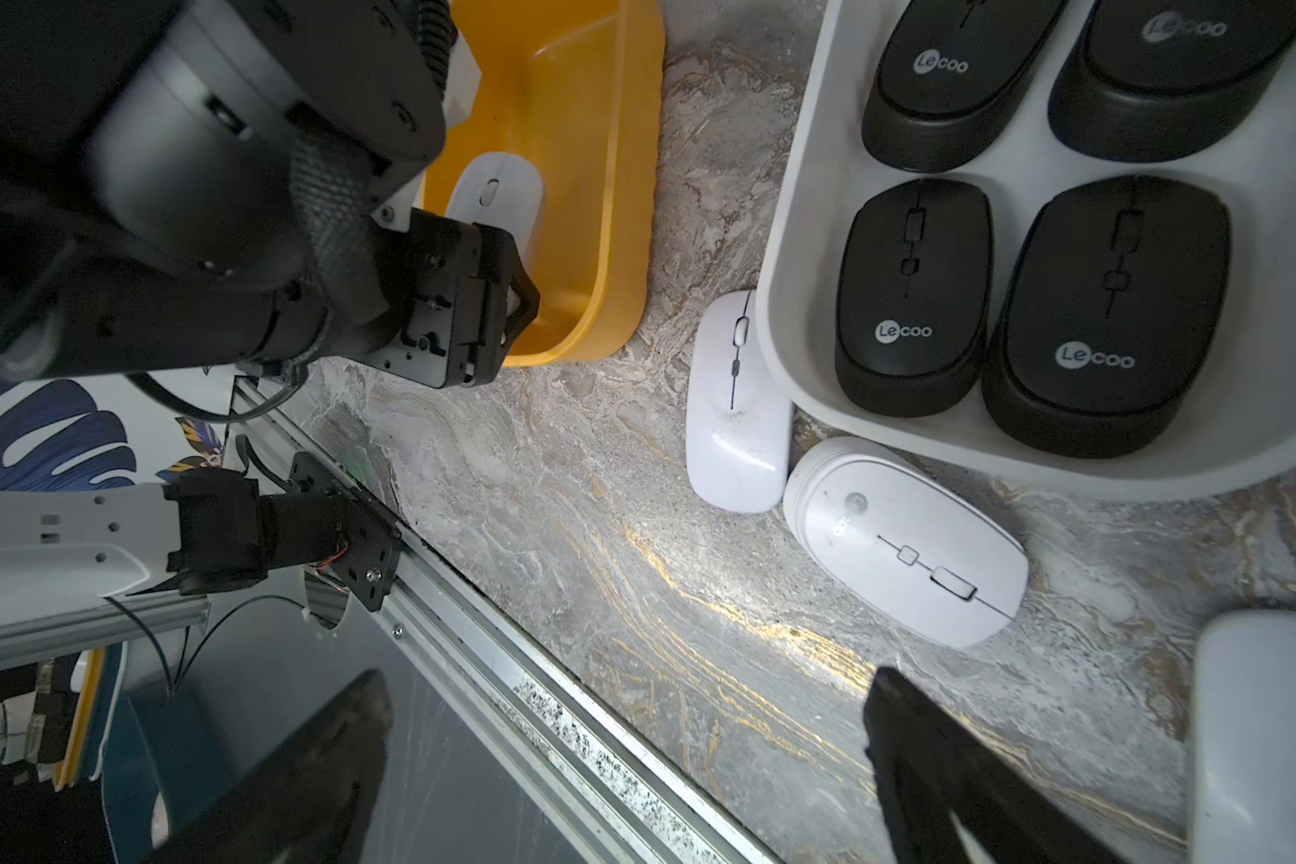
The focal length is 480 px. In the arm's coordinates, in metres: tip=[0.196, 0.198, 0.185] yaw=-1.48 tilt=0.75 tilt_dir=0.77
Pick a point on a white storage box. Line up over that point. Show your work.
White storage box: at (787, 261)
Going straight down, the gripper lands at: (813, 560)
Offset right in the picture ≈ 0.003 m
Offset up in the picture ≈ 0.126 m
Picture right, in the arm's axes = (cos(yaw), sin(yaw)) = (cos(-1.48), sin(-1.48)) = (0.091, -0.996)
Picture up, in the arm's axes = (-sin(yaw), cos(yaw)) = (0.996, 0.091)
Move = offset right × picture right + offset up × picture up = 0.003 × (0.091, -0.996) + 0.126 × (0.996, 0.091) = (0.126, 0.008) m
Target = tip + move = (0.196, 0.198) + (0.126, 0.008) = (0.322, 0.206) m
Distance to move = √(0.126² + 0.008²) = 0.126 m
Already lined up (within 0.02 m)? 0.126 ≥ 0.02, so no
